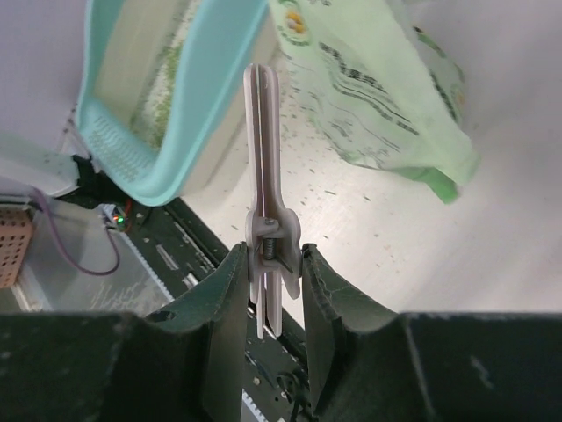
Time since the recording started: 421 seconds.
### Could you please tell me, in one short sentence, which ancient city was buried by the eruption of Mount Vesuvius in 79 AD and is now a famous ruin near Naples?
Pompeii was buried by the eruption of Mount Vesuvius in 79 AD.

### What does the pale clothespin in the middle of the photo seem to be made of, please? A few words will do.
Plastic, with a metal spring

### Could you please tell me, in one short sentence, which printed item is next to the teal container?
A light green printed bag is next to the teal container.

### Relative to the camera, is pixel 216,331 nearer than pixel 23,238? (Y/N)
Y

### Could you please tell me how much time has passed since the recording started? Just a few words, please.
421 seconds

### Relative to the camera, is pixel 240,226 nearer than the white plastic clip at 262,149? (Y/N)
N

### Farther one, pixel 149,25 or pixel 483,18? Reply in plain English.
The farther one is pixel 149,25.

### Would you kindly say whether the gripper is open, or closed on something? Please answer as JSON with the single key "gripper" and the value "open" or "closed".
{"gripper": "closed"}

